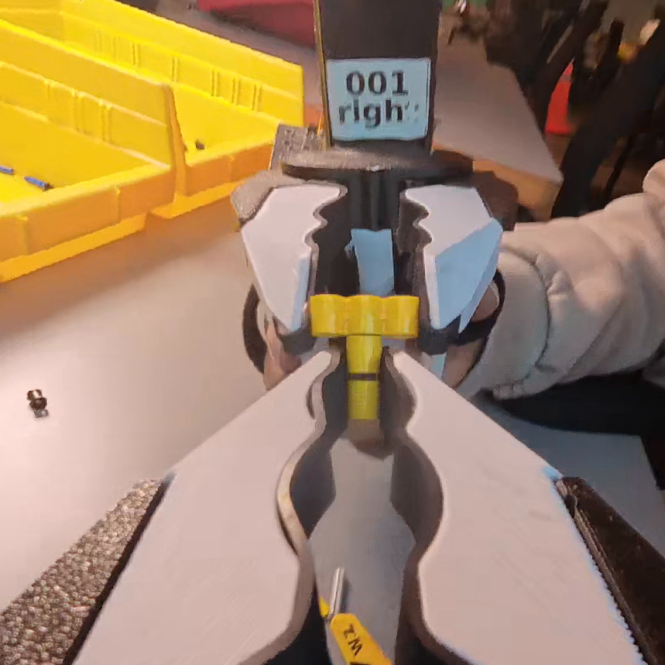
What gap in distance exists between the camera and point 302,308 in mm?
140

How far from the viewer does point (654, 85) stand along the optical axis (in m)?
1.154

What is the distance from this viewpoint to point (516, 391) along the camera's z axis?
374 millimetres

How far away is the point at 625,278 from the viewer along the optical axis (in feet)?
1.201

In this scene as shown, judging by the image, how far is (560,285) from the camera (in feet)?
1.154

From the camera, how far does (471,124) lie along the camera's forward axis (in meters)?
0.876

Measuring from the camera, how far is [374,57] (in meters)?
0.249

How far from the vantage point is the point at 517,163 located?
725 millimetres
